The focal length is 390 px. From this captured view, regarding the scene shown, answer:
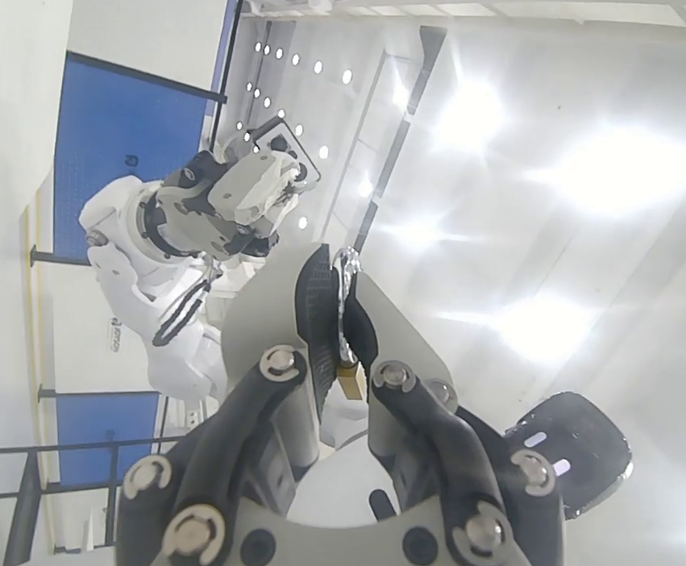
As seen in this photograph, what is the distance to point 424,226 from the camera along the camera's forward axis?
5551 millimetres

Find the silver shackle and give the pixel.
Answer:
(344, 264)

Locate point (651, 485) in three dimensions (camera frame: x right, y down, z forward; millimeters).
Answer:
(2466, 1623, 2872)

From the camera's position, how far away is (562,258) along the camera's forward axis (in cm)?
385.0

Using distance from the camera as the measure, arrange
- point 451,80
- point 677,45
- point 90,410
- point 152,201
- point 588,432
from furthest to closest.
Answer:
point 451,80 → point 90,410 → point 677,45 → point 588,432 → point 152,201

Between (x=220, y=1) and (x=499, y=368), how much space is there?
4273mm

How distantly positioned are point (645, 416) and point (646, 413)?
2.7 centimetres

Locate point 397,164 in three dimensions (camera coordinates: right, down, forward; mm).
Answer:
(868, -1880, 6077)

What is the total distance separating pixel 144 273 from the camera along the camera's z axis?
15.59 inches

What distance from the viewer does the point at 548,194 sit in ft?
13.276

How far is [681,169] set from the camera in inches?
117.98

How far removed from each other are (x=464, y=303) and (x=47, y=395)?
15.763ft

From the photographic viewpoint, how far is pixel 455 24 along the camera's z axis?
547.6cm

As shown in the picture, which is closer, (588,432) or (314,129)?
(588,432)

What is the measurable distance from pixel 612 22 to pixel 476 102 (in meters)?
1.676

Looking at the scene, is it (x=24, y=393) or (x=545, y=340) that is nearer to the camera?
(x=24, y=393)

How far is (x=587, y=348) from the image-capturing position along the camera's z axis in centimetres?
353.7

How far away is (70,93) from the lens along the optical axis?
102.34 inches
